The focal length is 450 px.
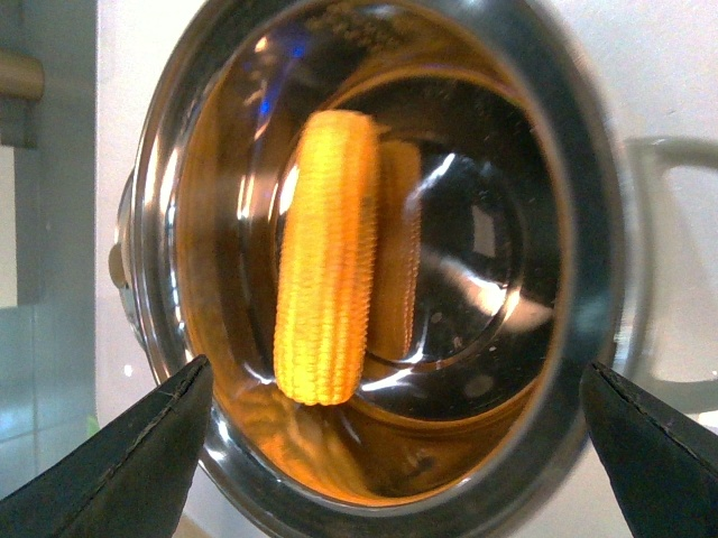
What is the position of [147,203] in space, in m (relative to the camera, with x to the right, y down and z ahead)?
(-0.112, -0.037, 0.235)

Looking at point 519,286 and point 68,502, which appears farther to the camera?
point 519,286

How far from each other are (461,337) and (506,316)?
0.092 ft

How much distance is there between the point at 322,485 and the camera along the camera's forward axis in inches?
7.58

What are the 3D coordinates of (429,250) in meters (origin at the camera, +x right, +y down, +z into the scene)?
(0.040, -0.014, 0.256)

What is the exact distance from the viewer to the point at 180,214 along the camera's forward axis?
0.794 ft

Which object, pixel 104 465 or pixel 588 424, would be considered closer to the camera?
pixel 104 465

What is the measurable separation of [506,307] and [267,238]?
0.154m

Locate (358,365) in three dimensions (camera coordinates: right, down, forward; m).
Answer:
(0.000, 0.048, 0.236)

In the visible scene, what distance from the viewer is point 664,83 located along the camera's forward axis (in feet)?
0.698

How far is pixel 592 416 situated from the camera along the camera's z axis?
9.8 cm

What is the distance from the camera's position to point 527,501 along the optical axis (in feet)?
0.415

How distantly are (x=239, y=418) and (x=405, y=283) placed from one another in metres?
0.116

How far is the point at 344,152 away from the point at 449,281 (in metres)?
0.091

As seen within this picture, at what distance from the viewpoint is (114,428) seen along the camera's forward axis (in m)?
0.076

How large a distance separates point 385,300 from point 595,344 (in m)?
0.153

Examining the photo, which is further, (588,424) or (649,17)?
(649,17)

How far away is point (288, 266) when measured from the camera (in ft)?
0.743

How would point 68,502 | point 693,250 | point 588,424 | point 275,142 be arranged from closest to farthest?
point 68,502 → point 588,424 → point 693,250 → point 275,142

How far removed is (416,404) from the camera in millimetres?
260

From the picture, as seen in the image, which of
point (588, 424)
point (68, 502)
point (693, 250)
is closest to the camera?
point (68, 502)

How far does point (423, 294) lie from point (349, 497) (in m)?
0.118

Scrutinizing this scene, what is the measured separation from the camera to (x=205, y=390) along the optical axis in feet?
0.324
